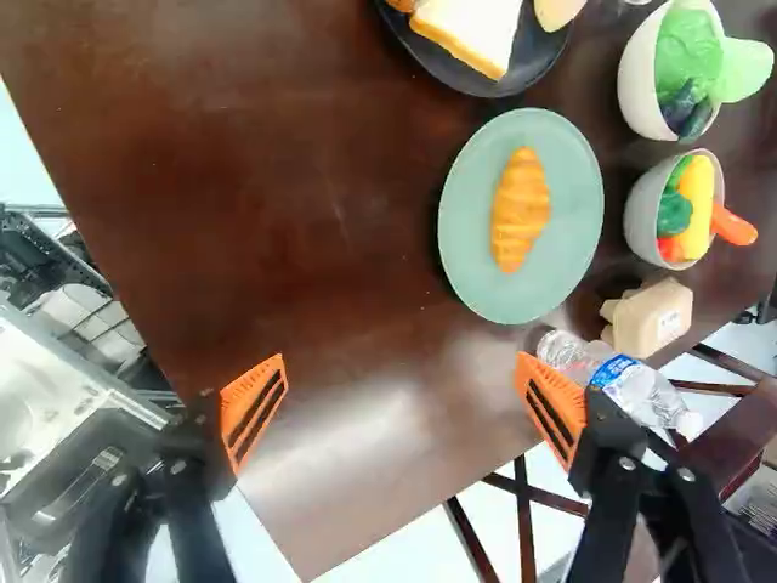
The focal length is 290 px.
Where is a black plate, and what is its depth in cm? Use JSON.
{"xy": [534, 63], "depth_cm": 32.7}
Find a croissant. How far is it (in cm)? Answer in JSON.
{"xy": [521, 210], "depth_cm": 33.1}
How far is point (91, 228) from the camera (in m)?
0.231
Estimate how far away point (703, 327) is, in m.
0.616
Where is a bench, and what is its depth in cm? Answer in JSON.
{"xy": [183, 219], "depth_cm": 25.3}
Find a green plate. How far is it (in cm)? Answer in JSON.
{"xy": [468, 232], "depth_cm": 35.5}
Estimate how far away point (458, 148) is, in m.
0.332
